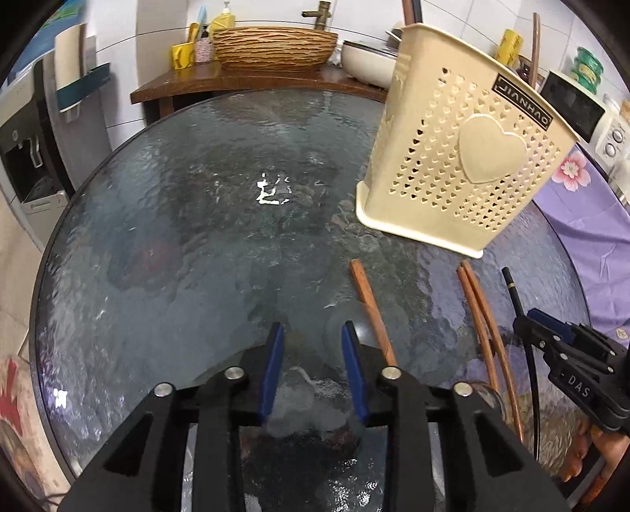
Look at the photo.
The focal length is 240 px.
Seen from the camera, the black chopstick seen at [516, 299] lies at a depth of 16.9 centimetres.
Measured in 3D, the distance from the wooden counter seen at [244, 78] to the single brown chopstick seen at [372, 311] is 62.1 centimetres.
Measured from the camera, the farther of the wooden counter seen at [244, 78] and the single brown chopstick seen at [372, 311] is the wooden counter.
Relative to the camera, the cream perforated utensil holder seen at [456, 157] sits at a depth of 12.3 centimetres.
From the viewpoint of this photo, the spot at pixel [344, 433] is 10.5 centimetres away.
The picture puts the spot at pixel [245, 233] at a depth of 16.9 centimetres.
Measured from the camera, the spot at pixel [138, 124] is 51.9 centimetres away.
